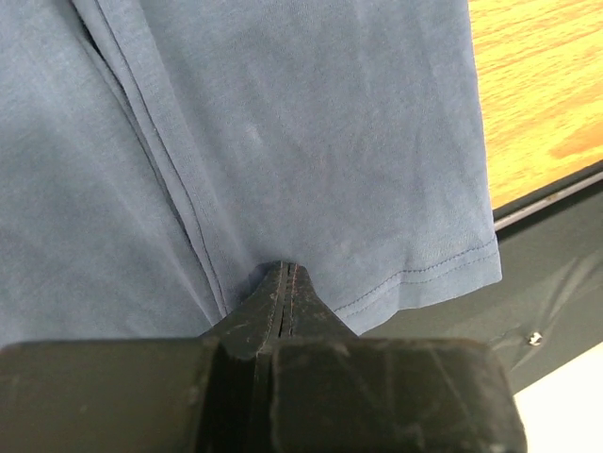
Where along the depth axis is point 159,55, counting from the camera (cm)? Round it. Roughly 11 centimetres.
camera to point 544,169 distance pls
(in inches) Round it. Roughly 7 inches.
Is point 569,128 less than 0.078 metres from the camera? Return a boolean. False
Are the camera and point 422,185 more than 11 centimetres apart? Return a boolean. True
